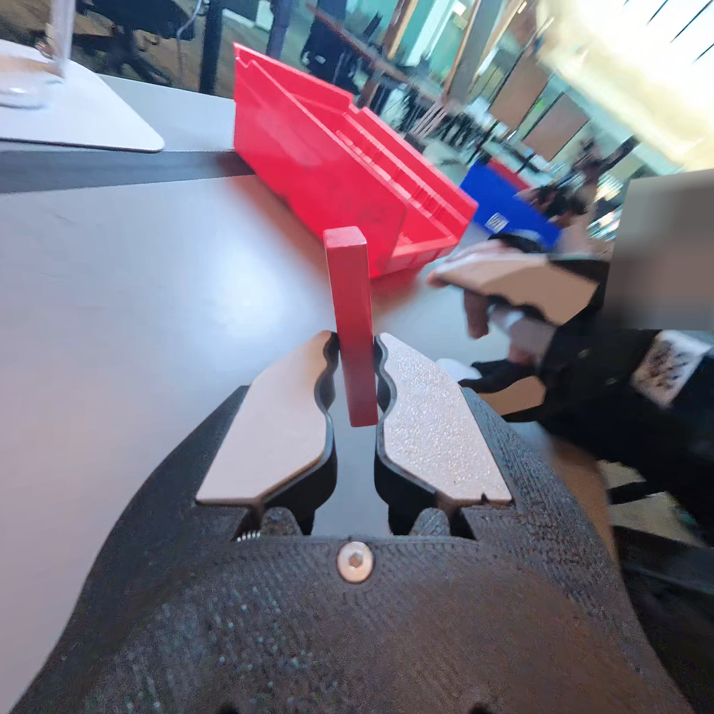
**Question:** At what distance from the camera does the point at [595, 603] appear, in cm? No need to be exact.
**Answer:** Around 5 cm

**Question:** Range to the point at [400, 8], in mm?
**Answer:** Around 3864 mm

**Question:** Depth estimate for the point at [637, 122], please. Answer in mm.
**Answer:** Around 4220 mm

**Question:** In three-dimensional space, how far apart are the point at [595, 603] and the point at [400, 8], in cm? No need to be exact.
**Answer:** Around 595 cm

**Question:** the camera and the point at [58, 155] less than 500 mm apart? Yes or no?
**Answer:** Yes

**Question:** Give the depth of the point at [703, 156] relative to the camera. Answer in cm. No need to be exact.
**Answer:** Around 397 cm

